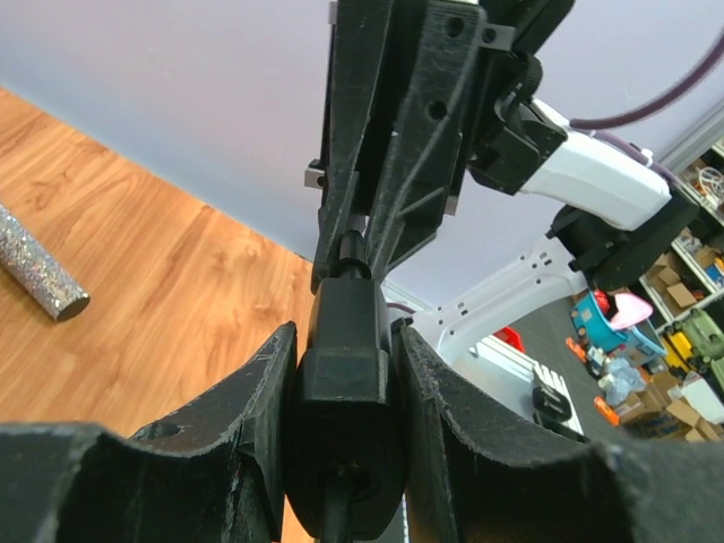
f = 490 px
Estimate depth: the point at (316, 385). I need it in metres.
0.106 metres.
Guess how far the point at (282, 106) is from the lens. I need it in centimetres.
73.8 centimetres.
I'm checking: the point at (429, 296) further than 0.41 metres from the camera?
Yes.
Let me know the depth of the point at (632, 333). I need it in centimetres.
374.2 centimetres.
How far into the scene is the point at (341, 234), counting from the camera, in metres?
0.186 metres.
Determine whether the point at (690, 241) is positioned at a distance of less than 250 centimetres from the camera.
No.
